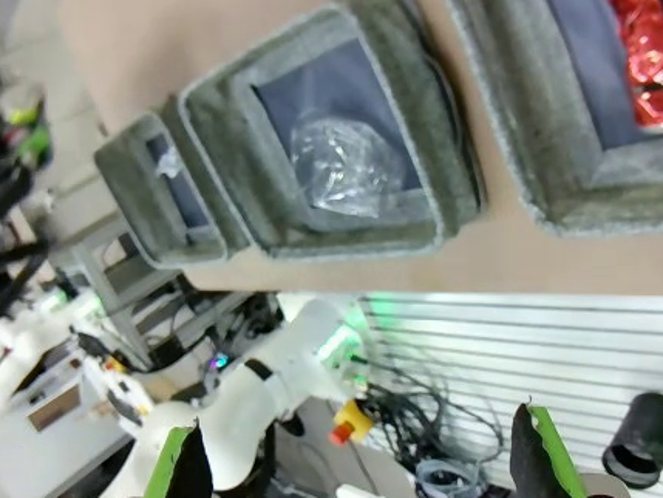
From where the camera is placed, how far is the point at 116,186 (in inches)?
34.96

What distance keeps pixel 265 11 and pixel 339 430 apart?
82.7cm

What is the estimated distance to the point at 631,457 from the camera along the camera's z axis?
0.61 m

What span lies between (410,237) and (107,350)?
7.684ft

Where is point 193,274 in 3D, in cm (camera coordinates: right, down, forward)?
(-25.8, 4.6, 104.4)

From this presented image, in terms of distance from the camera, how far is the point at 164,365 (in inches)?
93.80

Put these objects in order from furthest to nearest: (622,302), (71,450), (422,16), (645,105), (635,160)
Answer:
1. (71,450)
2. (622,302)
3. (422,16)
4. (635,160)
5. (645,105)

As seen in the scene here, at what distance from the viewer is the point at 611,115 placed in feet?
1.21

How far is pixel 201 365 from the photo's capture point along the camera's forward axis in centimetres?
274.7

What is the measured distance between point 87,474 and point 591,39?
19.527 ft

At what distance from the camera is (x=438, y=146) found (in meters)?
0.45

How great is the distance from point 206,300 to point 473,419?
192.6 cm

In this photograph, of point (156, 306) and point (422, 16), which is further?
point (156, 306)

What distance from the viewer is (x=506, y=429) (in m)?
0.86

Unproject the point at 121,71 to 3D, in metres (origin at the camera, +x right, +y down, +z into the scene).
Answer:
(-0.335, -0.286, 0.838)

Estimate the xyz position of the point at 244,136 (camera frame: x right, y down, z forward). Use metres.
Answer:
(-0.102, -0.133, 0.658)

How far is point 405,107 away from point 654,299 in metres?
0.38

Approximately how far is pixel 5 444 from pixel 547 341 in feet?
17.87

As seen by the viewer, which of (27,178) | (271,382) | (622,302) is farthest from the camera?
(271,382)

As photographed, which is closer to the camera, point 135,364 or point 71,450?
point 135,364

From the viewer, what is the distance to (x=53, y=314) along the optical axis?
245.9 cm

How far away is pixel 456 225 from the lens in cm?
46.7

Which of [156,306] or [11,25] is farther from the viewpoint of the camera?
[11,25]
